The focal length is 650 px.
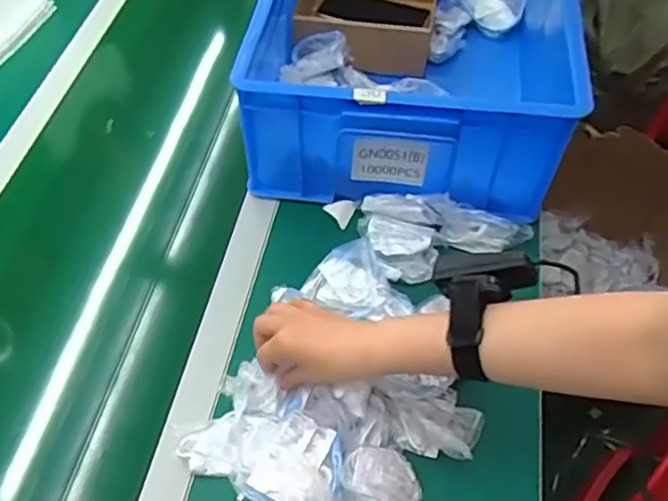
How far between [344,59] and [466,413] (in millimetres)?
495

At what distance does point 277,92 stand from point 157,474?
15.10 inches

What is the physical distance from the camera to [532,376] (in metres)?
0.455

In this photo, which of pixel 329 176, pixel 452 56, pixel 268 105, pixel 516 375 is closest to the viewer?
pixel 516 375

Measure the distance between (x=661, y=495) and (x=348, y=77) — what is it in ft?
2.329

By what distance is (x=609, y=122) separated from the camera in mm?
1945

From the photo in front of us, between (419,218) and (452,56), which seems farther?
(452,56)

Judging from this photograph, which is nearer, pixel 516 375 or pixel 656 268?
pixel 516 375

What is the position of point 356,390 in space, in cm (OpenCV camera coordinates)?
(1.8, 11.8, 54.1)

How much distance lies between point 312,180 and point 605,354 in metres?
0.411

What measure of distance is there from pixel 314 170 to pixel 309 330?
25.8 cm

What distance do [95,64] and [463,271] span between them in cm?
132.0

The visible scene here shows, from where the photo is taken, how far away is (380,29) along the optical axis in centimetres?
86.0

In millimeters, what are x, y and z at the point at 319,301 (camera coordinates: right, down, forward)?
(-16, 52, 660)

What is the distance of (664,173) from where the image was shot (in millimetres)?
1399

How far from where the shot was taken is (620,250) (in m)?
1.503

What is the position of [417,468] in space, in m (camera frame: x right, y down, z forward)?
(0.073, 0.193, 0.567)

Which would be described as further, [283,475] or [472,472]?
[472,472]

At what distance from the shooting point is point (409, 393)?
1.863 ft

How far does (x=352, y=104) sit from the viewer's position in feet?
2.122

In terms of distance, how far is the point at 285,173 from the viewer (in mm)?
746

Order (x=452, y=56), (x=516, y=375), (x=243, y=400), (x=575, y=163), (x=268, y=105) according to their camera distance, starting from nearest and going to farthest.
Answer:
(x=516, y=375)
(x=243, y=400)
(x=268, y=105)
(x=452, y=56)
(x=575, y=163)

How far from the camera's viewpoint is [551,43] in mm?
971
